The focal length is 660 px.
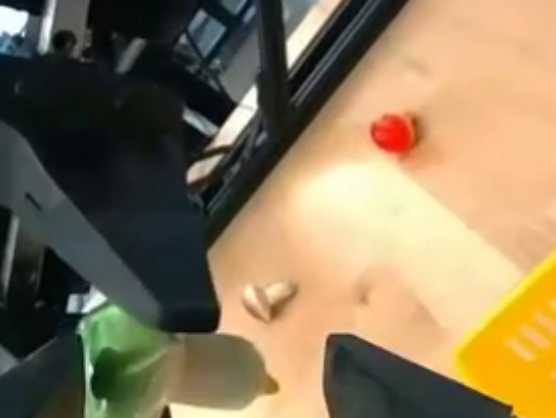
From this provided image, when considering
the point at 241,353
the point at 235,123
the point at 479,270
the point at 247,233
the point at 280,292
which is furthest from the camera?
the point at 235,123

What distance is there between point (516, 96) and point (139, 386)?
1.185 feet

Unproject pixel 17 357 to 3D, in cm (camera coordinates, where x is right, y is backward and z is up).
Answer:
(-5.9, -14.1, -3.4)

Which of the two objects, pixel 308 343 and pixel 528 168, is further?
pixel 308 343

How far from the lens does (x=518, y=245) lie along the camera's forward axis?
13.88 inches

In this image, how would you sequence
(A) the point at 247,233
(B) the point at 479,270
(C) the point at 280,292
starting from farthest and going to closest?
(A) the point at 247,233 → (C) the point at 280,292 → (B) the point at 479,270

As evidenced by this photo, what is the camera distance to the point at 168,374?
0.354 ft

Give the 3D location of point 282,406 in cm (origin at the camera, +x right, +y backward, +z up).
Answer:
(0.1, -42.4, -12.7)

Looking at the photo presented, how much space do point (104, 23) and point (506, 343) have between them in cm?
18.9

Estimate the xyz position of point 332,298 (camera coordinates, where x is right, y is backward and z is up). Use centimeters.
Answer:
(3.4, -44.7, -6.0)

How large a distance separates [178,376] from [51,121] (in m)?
0.063

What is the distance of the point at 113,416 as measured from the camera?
0.339 ft

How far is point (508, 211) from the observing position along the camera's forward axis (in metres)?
0.372

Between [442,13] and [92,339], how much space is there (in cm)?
48.2

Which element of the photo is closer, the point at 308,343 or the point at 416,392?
the point at 416,392

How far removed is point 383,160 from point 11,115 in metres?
0.377

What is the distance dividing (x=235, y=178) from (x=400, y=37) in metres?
0.183

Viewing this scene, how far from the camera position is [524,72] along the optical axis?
1.390ft

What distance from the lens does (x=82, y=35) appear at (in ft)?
0.515

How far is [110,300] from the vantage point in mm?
109

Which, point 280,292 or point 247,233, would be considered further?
point 247,233

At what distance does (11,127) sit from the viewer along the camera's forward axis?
0.129 m

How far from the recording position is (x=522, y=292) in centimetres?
25.8
